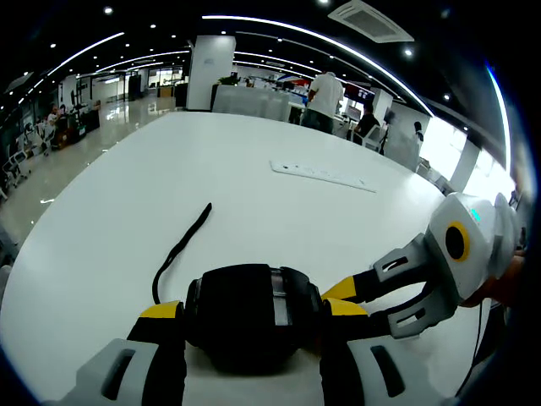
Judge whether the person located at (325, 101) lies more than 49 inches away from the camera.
Yes.
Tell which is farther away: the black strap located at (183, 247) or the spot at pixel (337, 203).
The more distant is the spot at pixel (337, 203).
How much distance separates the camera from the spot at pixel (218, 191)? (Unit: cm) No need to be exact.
The spot at pixel (218, 191) sits about 27 centimetres away.
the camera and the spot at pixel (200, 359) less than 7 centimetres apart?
No.
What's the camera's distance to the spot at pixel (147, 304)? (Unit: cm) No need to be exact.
Looks like 13 centimetres.
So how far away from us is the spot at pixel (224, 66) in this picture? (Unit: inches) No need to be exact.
Its depth is about 142 inches.
